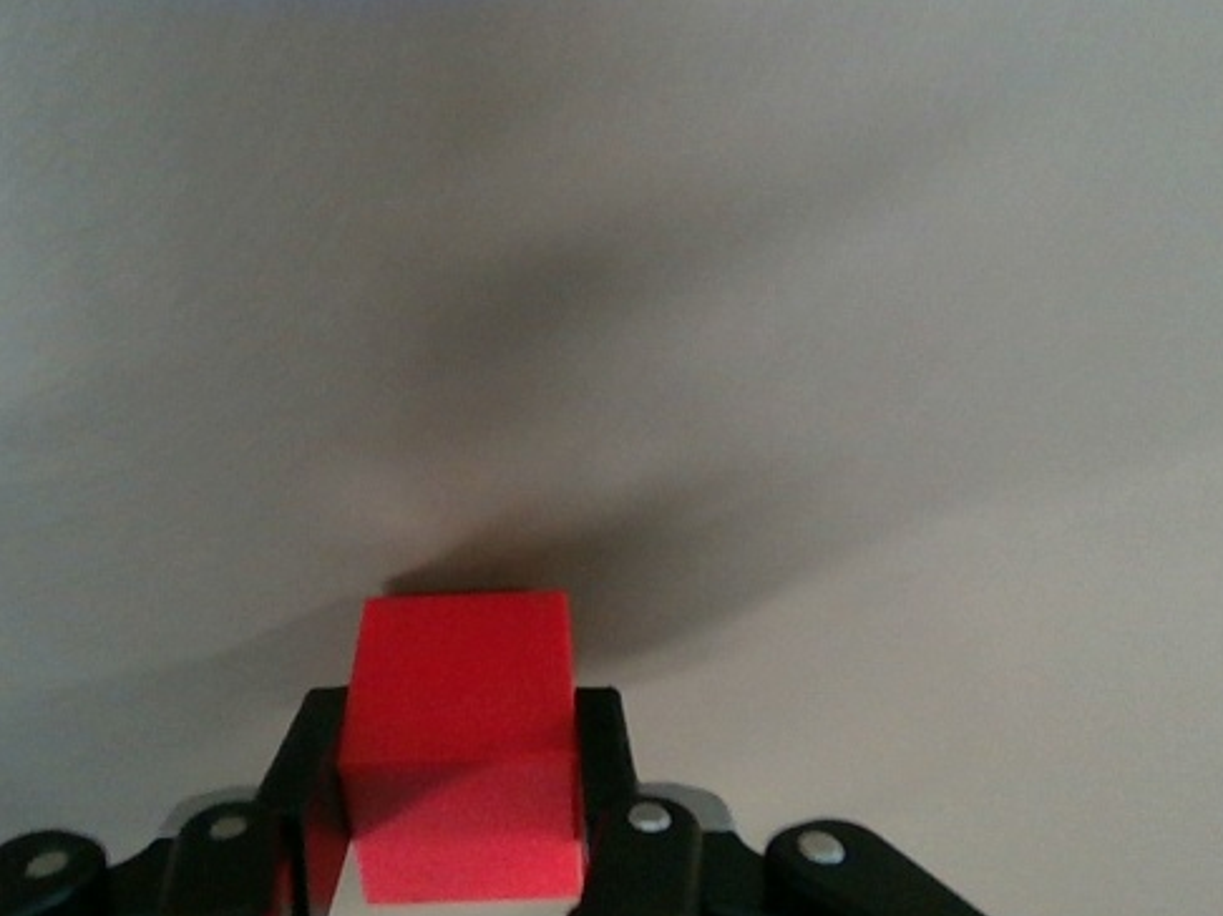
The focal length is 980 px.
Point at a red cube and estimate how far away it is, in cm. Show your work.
Location: (464, 746)
Edge pixels: (451, 594), (466, 903)
Size in the image = sqrt((466 - 451)^2 + (903 - 594)^2) = 309 px
True size ≈ 4.9 cm
Distance = focal length * true size / size in the image = 980 * 4.9 / 309 = 15.5 cm
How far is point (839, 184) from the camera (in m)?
0.141
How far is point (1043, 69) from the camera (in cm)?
13.4
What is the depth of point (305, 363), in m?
0.152
